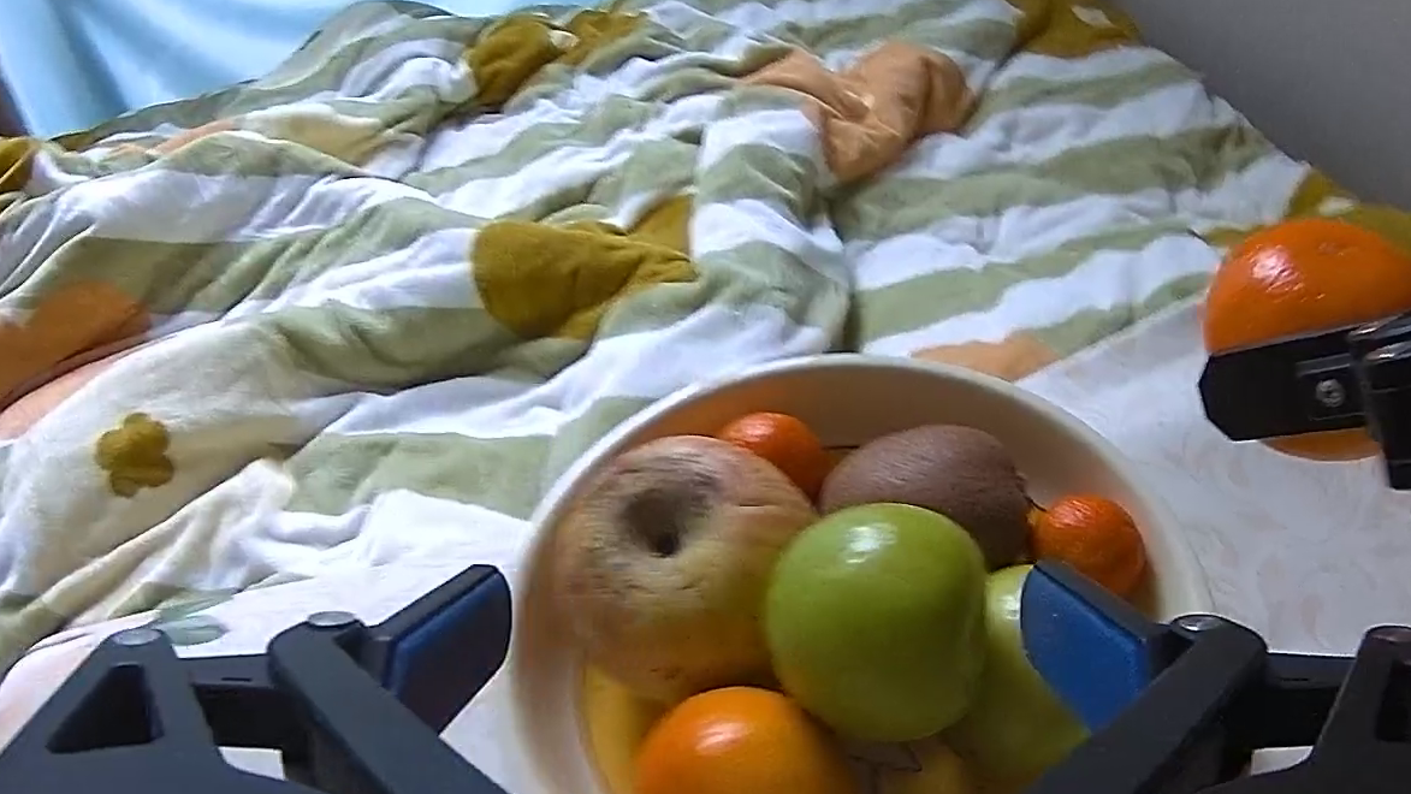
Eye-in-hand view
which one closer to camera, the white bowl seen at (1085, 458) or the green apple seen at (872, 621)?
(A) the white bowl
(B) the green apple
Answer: (B) the green apple
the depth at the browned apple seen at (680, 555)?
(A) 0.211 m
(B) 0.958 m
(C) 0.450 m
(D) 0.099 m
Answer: (A) 0.211 m
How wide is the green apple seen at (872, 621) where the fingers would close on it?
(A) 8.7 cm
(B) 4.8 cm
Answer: (B) 4.8 cm
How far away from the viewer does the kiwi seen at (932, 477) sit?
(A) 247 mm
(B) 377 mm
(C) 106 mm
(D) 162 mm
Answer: (A) 247 mm
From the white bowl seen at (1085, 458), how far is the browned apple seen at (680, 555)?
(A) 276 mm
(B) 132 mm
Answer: (B) 132 mm
